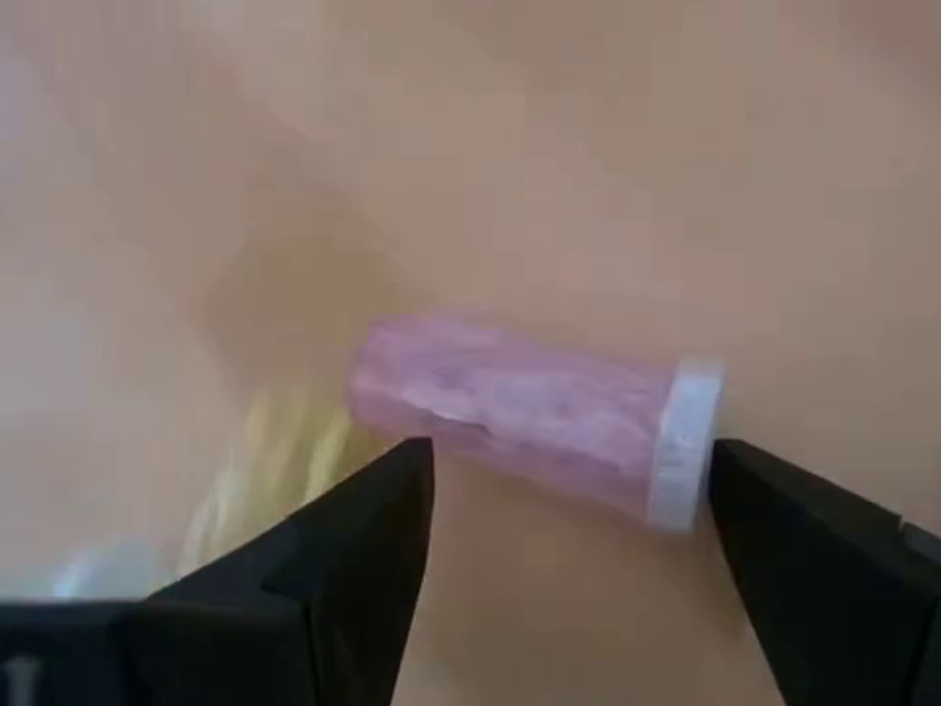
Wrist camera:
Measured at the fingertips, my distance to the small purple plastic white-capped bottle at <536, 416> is 0.013 m.
